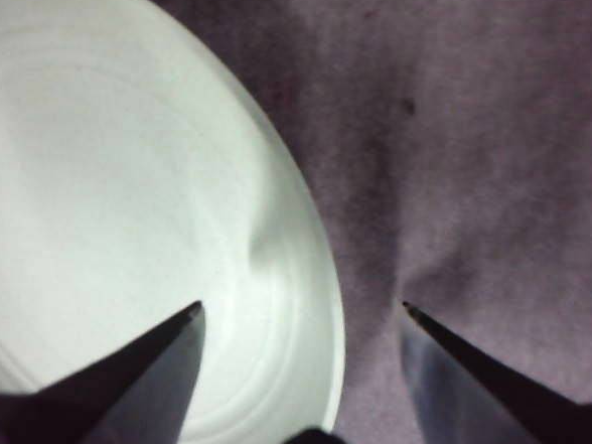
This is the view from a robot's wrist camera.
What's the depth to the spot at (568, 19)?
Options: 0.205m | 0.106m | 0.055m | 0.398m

0.106m

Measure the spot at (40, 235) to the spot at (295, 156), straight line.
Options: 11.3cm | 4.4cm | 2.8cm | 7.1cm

11.3cm

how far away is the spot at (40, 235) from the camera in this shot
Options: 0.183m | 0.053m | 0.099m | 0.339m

0.183m

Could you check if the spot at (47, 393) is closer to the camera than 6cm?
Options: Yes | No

No

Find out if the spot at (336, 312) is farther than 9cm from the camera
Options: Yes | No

Yes

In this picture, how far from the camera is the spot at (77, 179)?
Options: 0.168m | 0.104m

0.168m

